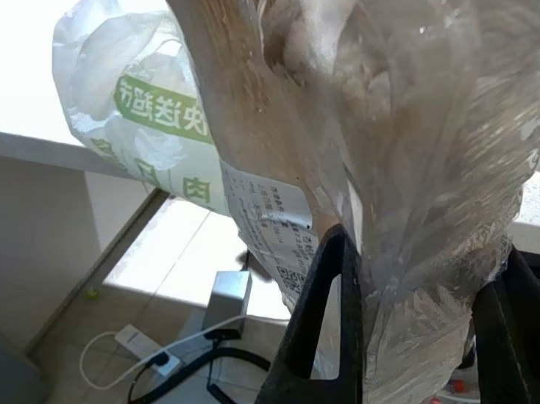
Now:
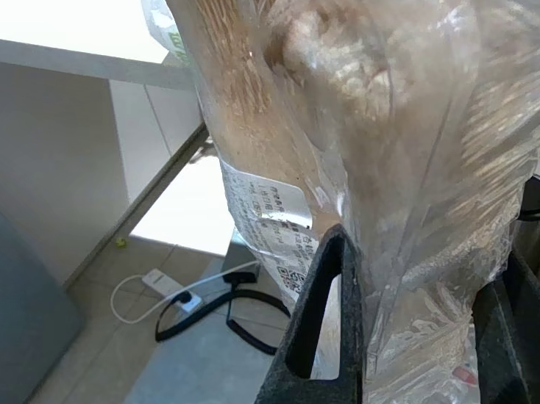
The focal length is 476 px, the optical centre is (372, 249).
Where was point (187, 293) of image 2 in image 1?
[164, 354]
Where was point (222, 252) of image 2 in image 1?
[203, 303]
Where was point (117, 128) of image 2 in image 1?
[85, 172]
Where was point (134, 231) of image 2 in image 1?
[107, 279]
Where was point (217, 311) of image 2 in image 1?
[197, 374]
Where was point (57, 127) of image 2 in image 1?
[12, 179]
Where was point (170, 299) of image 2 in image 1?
[145, 362]
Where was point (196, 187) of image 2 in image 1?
[177, 227]
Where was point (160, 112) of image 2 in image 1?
hidden
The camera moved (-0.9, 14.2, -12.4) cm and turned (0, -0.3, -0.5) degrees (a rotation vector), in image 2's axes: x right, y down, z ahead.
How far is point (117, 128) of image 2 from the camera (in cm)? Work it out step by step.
In image 1: (85, 172)
Lens distortion: small
With the camera's turn undone = (85, 172) rotated by (0, 0.3, 0.5) degrees = (89, 170)
Parallax in y = 170 - 128 = 42 px
Pixels from centre = 170 - 249 = -79 px
Depth = (focal length * move down - pixels from centre * move ahead) / parallax = (476 * 14.2 - (-79) * (-12.4)) / 42 = (6759.2 - 979.6) / 42 = 5779.6 / 42 = 137.6 cm
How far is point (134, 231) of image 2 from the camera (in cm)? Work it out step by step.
In image 1: (107, 279)
Lens distortion: small
With the camera's turn undone = (107, 279) rotated by (0, 0.3, 0.5) degrees = (110, 277)
Parallax in y = 277 - 231 = 46 px
Pixels from centre = 277 - 249 = 28 px
Depth = (focal length * move down - pixels from centre * move ahead) / parallax = (476 * 14.2 - 28 * (-12.4)) / 46 = (6759.2 - (-347.2)) / 46 = 7106.4 / 46 = 154.5 cm
